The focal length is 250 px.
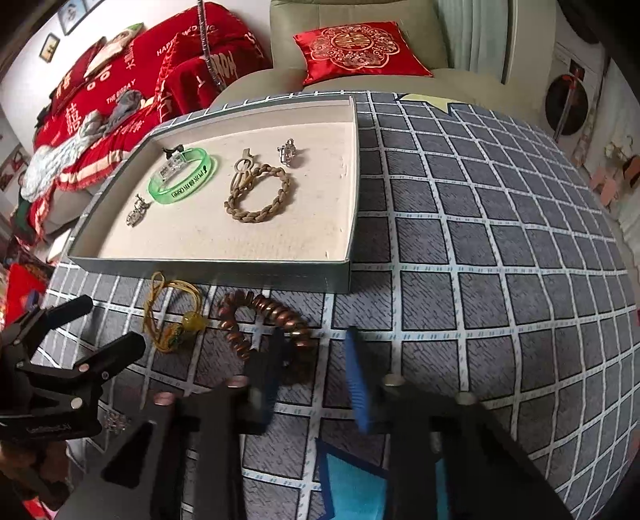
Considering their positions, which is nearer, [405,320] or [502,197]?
[405,320]

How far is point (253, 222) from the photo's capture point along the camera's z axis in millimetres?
175

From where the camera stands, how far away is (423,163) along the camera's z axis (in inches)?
7.50

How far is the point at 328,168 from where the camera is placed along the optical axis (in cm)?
19.6

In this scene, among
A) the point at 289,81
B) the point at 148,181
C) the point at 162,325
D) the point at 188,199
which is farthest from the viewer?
the point at 289,81

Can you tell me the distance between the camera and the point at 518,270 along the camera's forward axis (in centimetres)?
12.9

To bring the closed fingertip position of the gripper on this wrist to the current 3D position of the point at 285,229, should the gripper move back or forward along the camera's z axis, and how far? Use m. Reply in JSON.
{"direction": "forward", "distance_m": 0.039}

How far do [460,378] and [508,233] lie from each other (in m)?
0.118

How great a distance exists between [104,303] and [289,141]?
0.230m

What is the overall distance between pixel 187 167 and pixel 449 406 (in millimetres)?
302

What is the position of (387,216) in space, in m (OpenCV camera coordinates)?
(0.052, -0.040, 0.165)

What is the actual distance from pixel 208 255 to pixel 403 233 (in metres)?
0.138

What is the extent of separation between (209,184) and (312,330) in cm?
16.8

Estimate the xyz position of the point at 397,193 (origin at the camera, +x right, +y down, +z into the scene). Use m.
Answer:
(0.065, -0.061, 0.175)

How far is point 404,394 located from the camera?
7.0cm

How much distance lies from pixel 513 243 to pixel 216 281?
21.5 centimetres

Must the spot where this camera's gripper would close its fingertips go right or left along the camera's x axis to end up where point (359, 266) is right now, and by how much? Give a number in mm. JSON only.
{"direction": "right", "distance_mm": 27}

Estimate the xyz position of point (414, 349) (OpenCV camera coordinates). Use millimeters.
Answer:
(54, 41, 120)

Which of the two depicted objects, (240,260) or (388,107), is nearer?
(240,260)

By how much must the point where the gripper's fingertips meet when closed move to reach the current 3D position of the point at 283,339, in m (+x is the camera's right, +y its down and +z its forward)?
(-0.014, -0.007, -0.023)

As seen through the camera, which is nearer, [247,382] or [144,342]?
[247,382]

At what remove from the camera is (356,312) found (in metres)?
0.135

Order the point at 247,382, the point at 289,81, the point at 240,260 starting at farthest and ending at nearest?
the point at 289,81 > the point at 240,260 > the point at 247,382

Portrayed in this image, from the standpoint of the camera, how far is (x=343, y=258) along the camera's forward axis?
0.114m

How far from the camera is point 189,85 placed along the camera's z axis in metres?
0.568

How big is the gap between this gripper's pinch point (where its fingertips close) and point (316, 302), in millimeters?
23

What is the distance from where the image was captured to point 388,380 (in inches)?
3.07
